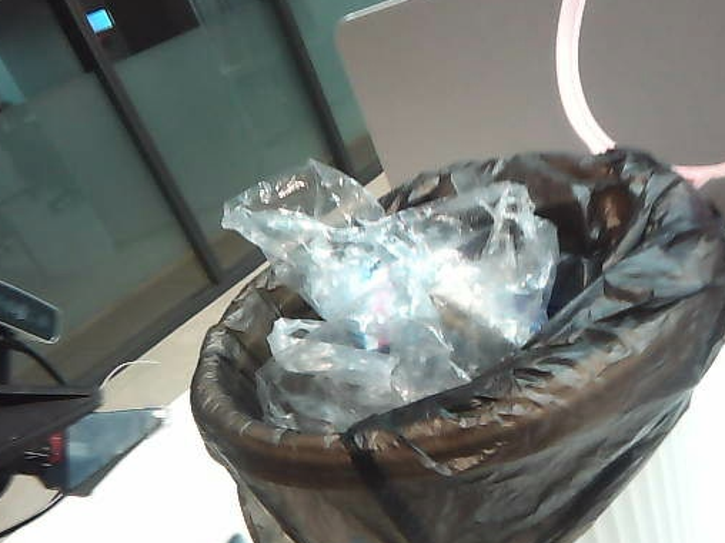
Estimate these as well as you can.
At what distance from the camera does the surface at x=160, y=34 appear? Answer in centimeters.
301.9
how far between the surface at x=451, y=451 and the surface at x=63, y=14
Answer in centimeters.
306.6
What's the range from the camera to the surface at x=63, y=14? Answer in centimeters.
275.1
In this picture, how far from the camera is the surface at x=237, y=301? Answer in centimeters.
37.2
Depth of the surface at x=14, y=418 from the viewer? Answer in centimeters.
33.3
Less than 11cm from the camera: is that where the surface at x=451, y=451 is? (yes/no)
No
